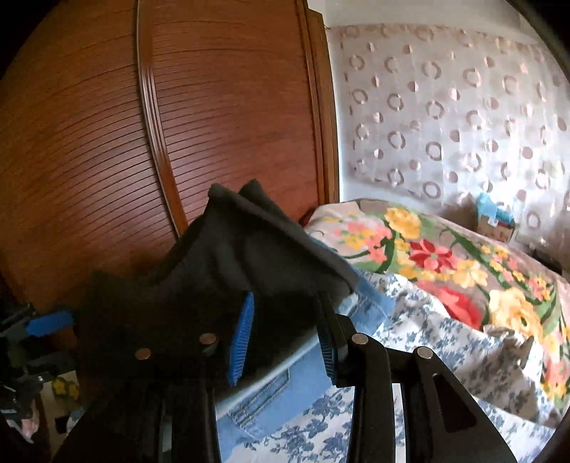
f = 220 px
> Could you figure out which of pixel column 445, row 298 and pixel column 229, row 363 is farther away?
Pixel column 445, row 298.
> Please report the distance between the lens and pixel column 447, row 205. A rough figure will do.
Around 1260 mm.
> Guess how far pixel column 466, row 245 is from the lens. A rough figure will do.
Around 691 mm.
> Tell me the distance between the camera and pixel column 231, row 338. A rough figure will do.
Around 72 mm.
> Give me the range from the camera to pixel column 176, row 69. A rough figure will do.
Around 446 mm.
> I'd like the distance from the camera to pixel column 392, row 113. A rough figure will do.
Around 1264 mm.
